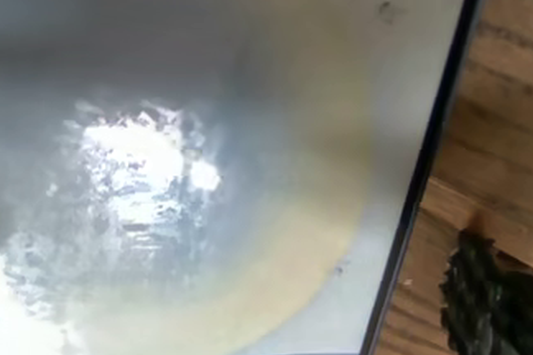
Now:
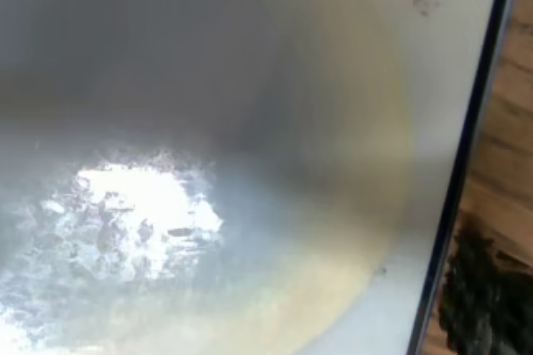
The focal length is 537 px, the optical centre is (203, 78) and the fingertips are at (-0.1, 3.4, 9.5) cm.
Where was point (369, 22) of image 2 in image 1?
[334, 24]
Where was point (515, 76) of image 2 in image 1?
[485, 80]
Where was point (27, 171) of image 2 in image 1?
out of view
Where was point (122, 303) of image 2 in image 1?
[79, 292]
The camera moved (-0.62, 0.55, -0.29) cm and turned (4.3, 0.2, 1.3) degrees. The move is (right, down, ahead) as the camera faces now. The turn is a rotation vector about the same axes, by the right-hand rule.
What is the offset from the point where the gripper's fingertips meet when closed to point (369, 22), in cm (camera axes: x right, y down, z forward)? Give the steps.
Same point in image 1: (334, 24)
Lens distortion: small
Without the rotation = (334, 24) rotated by (-4.3, -0.2, -1.3) degrees = (331, 62)
Parallax in y = 62 - 22 = 40 px
Pixels from centre = 62 - 78 = -16 px
Depth = (focal length * move down - pixels from centre * move ahead) / parallax = (537 * 0.55 - (-16) * (-0.29)) / 40 = (295.35 - 4.64) / 40 = 290.71 / 40 = 7.3 cm
Right of the camera = (x - centre x) * depth / focal length = (369 - 203) * 7.3 / 537 = 2.3 cm
Down from the camera = (y - centre y) * depth / focal length = (22 - 78) * 7.3 / 537 = -0.8 cm
Offset = (right, down, depth) - fingertips = (2.3, -0.8, 7.3) - (-0.1, 3.4, 9.5) = (2.4, -4.2, -2.2) cm
Between the fingers? no
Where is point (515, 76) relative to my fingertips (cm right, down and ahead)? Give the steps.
Same point in image 1: (485, 80)
Lens distortion: small
Without the rotation = (485, 80) rotated by (-4.3, -0.2, -1.3) degrees = (484, 114)
Parallax in y = 114 - 76 = 38 px
Pixels from centre = 114 - 78 = 36 px
Depth = (focal length * move down - pixels from centre * move ahead) / parallax = (537 * 0.55 - 36 * (-0.29)) / 38 = (295.35 - (-10.44)) / 38 = 305.79 / 38 = 8.0 cm
Right of the camera = (x - centre x) * depth / focal length = (515 - 203) * 8.0 / 537 = 4.6 cm
Down from the camera = (y - centre y) * depth / focal length = (76 - 78) * 8.0 / 537 = 0.0 cm
Offset = (right, down, depth) - fingertips = (4.6, 0.0, 8.0) - (-0.1, 3.4, 9.5) = (4.7, -3.4, -1.5) cm
Between the fingers? no
